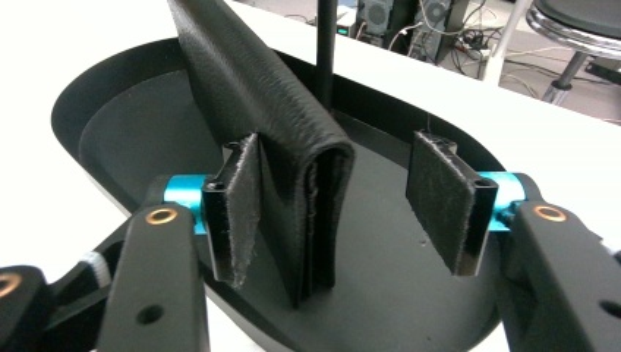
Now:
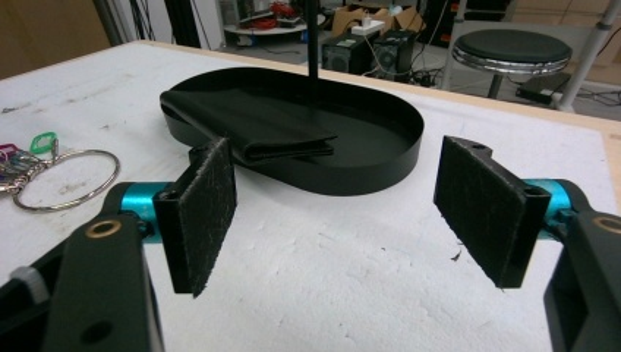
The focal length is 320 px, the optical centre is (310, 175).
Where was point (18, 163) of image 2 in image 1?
out of view
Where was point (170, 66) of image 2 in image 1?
[133, 15]
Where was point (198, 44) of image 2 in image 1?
out of view
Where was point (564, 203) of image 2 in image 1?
on the gripper
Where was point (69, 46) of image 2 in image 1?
out of view
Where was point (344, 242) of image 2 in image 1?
out of view
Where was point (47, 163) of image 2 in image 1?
out of view
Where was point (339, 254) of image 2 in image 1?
out of view
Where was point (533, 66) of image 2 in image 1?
out of view
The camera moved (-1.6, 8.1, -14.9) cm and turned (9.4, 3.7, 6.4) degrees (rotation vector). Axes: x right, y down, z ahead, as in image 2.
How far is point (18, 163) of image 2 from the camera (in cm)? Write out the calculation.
In image 1: out of view, so can't triangulate
Depth ≈ 30.6 cm
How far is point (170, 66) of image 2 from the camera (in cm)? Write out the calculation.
In image 1: (133, 15)
Lens distortion: small
Without the rotation = (133, 15) rotated by (-9.4, -3.7, -6.4) degrees = (103, 92)
Parallax in x = 103 - 170 = -67 px
Pixels from centre = 103 - 310 = -207 px
Depth = (focal length * move right - pixels from centre * move ahead) / parallax = (320 * (-1.6) - (-207) * (-14.9)) / (-67) = (-512 - 3084.3) / (-67) = -3596.3 / (-67) = 53.7 cm
